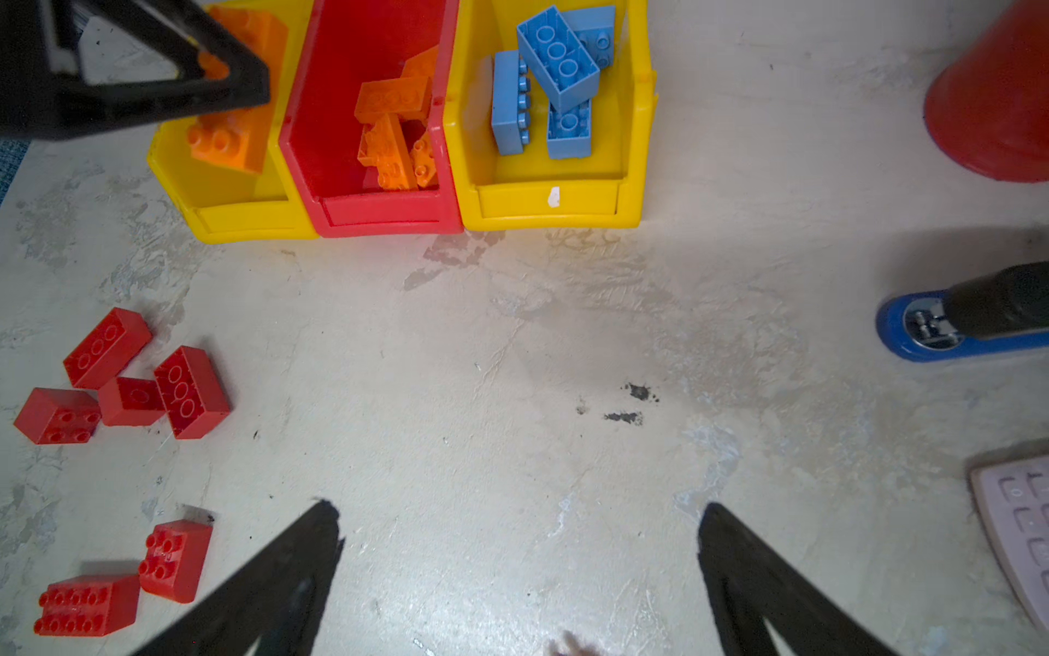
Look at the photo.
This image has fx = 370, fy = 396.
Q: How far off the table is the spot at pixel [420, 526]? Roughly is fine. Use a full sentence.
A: The spot at pixel [420, 526] is 0 cm above the table.
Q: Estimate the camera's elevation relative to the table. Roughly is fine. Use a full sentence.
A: The camera is 25 cm above the table.
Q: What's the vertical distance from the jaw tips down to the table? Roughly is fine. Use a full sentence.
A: The fingertips are 15 cm off the table.
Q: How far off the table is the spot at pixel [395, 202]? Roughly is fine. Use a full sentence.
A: The spot at pixel [395, 202] is 4 cm above the table.
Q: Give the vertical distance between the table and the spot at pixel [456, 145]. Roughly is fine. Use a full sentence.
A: The spot at pixel [456, 145] is 7 cm above the table.
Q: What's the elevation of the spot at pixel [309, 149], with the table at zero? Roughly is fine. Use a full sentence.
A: Measured up from the table, the spot at pixel [309, 149] is at 7 cm.
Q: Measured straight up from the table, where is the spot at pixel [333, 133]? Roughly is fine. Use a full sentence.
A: Measured up from the table, the spot at pixel [333, 133] is at 5 cm.
